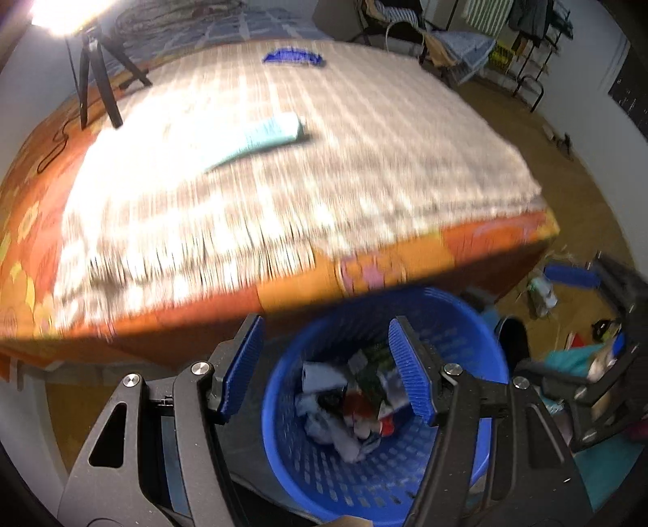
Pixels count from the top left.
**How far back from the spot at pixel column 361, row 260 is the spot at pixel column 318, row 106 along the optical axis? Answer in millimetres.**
81

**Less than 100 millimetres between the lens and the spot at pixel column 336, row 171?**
no

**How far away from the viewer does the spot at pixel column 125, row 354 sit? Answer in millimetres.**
169

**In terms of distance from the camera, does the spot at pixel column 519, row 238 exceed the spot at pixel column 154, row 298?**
yes

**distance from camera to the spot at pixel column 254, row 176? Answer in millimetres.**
199

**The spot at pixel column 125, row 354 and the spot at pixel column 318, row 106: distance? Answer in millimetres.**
345

